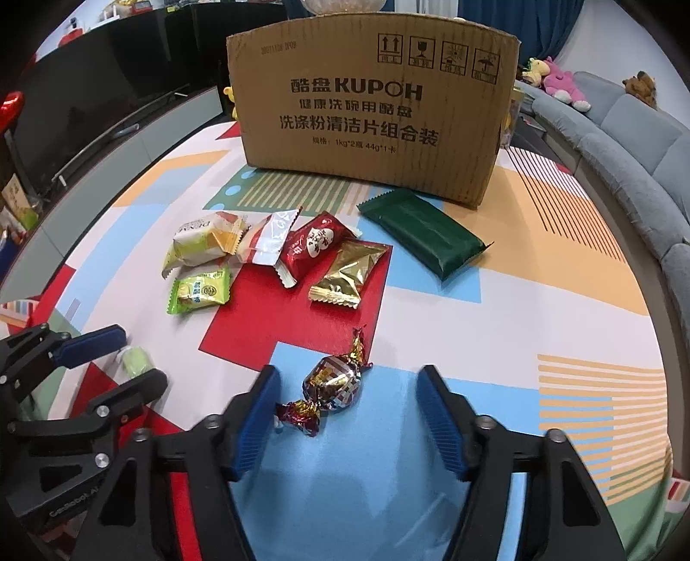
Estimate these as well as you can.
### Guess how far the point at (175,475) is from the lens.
Around 94 millimetres.

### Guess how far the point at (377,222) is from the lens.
Around 189 millimetres.

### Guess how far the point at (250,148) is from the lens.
Around 224 millimetres.

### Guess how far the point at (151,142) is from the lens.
Around 874 millimetres.

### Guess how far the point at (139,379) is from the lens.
Around 103 millimetres.

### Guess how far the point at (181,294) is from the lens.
Around 142 millimetres.

